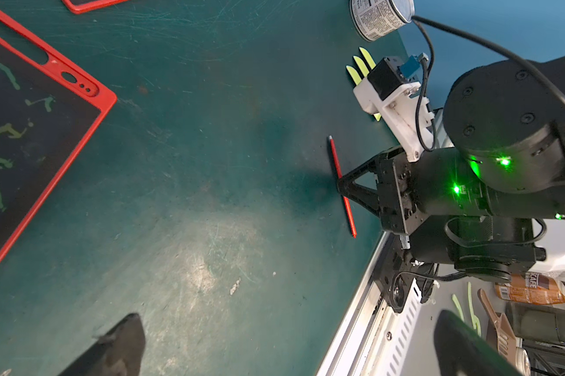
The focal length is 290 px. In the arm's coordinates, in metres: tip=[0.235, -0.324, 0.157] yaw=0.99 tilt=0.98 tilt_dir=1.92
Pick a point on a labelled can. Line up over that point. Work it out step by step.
Labelled can: at (380, 2)
Spot straight below the gripper: (150, 273)
Gap right in the image ≈ 0.241 m
Gap up in the image ≈ 0.302 m
Image right, in the arm's axes = (cos(yaw), sin(yaw)) = (cos(0.99), sin(0.99)) = (0.549, 0.836)
Image up, in the arm's axes = (-sin(yaw), cos(yaw)) = (-0.836, 0.549)
Move = gap right * image right + gap up * image up = 0.241 * (0.549, 0.836) + 0.302 * (-0.836, 0.549) = (-0.120, 0.367) m
Goal = tip + move = (0.235, -0.324) + (-0.120, 0.367) = (0.115, 0.043) m
Length of the move = sqrt((-0.120)^2 + 0.367^2) = 0.386 m
Already lined up (within 0.02 m)? 0.386 >= 0.02, so no
